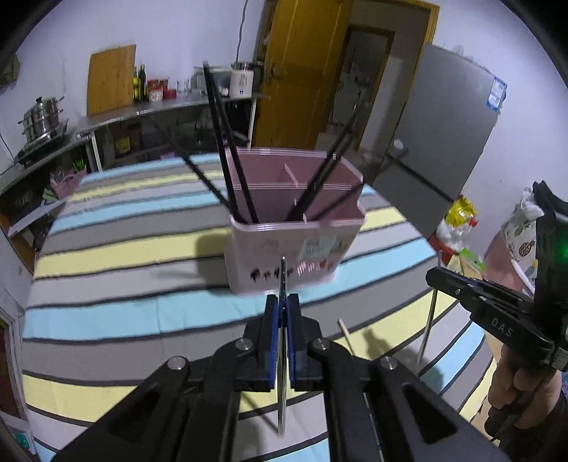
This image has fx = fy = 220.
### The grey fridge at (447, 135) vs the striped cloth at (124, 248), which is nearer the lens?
The striped cloth

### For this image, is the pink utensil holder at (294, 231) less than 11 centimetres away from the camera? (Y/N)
N

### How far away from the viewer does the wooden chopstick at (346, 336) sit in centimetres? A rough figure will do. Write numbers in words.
Twenty-four centimetres

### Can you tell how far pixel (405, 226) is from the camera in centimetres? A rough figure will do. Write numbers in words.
Forty-one centimetres

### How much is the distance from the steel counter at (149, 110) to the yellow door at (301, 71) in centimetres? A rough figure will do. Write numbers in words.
One hundred nineteen centimetres

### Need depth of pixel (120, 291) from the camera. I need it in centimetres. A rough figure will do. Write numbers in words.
Twenty-two centimetres

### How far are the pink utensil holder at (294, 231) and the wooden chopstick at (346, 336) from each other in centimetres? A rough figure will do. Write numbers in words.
Fourteen centimetres

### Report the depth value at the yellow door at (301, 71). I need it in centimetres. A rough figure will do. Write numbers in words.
One hundred thirty-one centimetres

